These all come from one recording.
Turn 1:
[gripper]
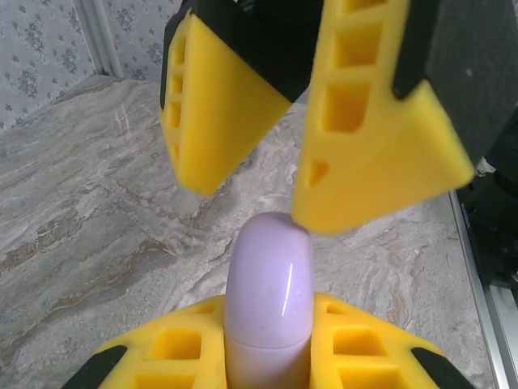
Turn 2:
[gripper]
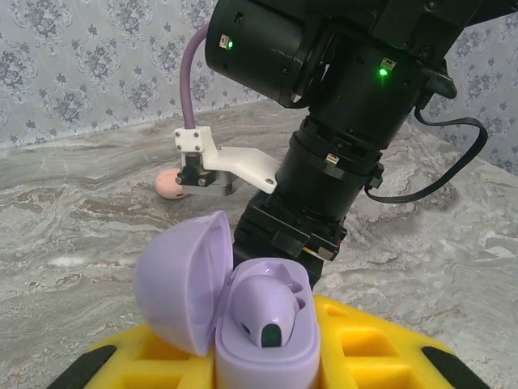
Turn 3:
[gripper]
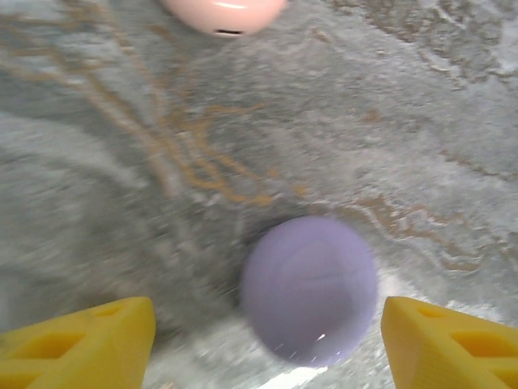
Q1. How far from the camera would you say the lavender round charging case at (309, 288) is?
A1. ~10.0 centimetres

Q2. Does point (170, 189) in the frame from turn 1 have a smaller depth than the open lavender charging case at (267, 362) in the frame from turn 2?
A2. nope

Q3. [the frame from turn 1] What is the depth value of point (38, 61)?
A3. ~59.5 centimetres

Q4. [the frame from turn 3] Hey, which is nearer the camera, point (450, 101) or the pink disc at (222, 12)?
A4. the pink disc at (222, 12)

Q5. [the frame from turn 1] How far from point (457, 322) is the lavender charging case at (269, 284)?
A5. ~33.1 centimetres

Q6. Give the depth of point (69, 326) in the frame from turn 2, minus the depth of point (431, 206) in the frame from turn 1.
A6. -15.1 centimetres

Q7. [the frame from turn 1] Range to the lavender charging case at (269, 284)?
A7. ~6.5 centimetres

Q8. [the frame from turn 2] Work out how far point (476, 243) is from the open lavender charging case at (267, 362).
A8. ~45.3 centimetres

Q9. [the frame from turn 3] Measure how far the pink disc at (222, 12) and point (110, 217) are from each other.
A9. ~7.0 centimetres

